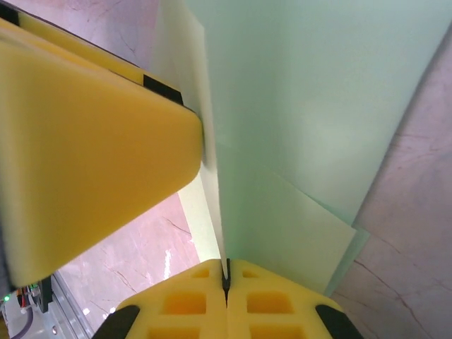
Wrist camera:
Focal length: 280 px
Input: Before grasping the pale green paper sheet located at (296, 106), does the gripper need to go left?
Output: No
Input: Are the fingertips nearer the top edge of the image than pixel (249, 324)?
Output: Yes
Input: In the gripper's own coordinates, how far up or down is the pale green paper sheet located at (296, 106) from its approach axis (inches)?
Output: up: 2.2
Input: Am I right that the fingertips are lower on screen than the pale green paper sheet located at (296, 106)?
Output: Yes
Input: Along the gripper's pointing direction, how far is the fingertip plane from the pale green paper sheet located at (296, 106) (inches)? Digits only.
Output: 0.2
